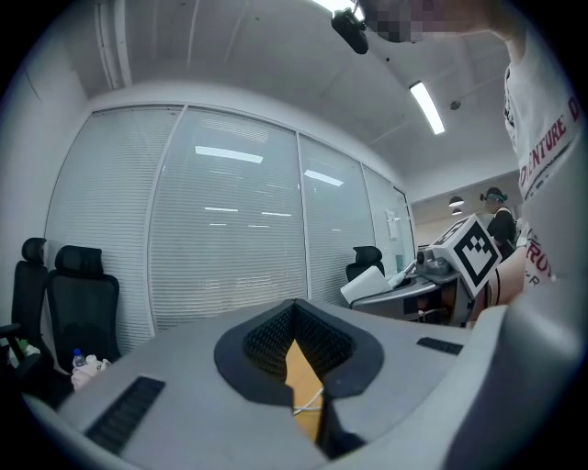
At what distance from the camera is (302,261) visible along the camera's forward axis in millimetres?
1051

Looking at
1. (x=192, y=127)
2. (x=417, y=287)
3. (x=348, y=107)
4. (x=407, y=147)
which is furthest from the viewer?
(x=407, y=147)

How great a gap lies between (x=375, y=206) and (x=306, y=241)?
4.351ft

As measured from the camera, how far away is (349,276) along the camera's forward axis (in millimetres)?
991

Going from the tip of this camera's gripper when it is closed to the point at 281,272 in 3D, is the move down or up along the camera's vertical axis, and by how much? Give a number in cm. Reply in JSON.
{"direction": "down", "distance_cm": 22.9}

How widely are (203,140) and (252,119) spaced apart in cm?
51.6

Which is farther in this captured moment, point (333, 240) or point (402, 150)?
point (402, 150)

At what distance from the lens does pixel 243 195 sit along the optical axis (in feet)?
2.997

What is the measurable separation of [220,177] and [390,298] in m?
1.045

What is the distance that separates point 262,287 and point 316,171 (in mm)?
1149

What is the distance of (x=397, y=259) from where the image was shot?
5.167ft

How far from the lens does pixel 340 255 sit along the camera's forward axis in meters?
1.248

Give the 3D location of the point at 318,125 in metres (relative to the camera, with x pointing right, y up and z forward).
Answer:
(0.324, 1.380, 1.503)

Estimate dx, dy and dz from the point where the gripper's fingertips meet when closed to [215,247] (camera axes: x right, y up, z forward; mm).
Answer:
(-480, -38, 666)

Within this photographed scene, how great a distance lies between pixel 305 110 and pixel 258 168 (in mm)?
1255

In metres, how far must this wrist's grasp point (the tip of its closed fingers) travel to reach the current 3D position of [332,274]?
1.150

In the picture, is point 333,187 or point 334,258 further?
point 333,187

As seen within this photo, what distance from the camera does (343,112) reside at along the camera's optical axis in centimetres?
190.8

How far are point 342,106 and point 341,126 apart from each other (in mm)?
532

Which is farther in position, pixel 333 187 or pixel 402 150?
pixel 402 150

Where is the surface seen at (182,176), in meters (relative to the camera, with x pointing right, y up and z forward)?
(-0.719, 0.363, 0.723)

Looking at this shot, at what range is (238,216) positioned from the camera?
0.875 meters

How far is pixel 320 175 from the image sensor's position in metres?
1.303

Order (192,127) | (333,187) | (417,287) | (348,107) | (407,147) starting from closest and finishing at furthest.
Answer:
(417,287) < (192,127) < (333,187) < (348,107) < (407,147)

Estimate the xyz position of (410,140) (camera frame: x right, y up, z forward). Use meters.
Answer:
(2.673, 2.097, 2.244)

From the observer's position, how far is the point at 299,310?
9.6 centimetres

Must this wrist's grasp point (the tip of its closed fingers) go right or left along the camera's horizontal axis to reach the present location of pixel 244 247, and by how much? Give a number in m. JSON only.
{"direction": "left", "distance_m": 0.320}
